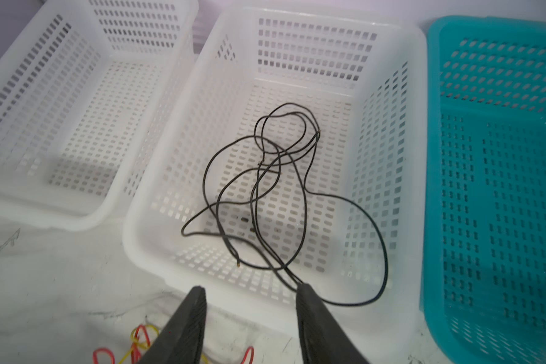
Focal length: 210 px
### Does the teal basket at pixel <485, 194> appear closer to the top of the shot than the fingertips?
Yes

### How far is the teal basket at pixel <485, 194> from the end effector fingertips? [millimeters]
375 millimeters

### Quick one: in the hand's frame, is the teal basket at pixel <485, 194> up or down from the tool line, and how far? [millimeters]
Down: 58 millimeters

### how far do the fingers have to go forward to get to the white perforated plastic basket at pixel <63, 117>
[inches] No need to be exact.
12 inches

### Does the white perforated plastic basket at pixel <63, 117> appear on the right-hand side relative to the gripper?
No

